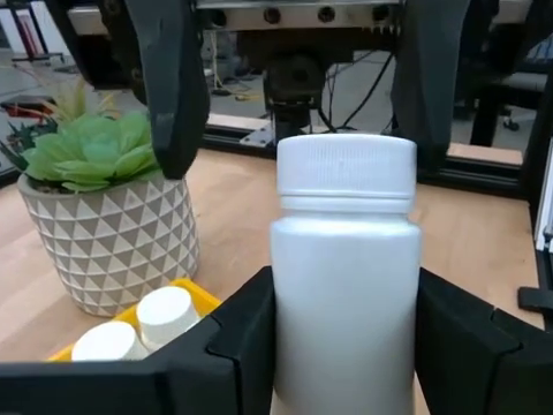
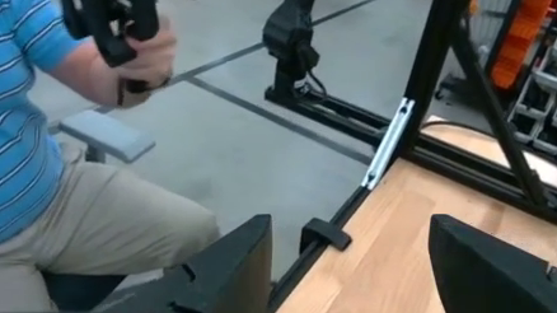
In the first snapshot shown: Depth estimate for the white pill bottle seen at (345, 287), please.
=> The white pill bottle seen at (345, 287) sits about 80 millimetres away.
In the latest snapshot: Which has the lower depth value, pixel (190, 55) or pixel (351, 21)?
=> That's pixel (190, 55).
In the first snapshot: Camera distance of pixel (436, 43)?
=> It's roughly 96 millimetres from the lens.
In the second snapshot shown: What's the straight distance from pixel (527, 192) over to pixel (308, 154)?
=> About 1506 millimetres, straight-line.
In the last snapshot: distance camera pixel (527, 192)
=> I'd say 588 millimetres.
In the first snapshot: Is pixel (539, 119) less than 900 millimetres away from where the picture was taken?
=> yes
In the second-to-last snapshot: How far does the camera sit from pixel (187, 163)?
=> 99 millimetres, roughly.
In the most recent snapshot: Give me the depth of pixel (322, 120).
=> The camera is 745 millimetres from pixel (322, 120).
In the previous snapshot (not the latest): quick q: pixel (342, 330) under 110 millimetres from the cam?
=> yes
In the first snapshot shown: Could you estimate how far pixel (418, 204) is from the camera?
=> I'd say 481 millimetres.
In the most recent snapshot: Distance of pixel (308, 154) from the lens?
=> Pixel (308, 154) sits about 2077 millimetres away.
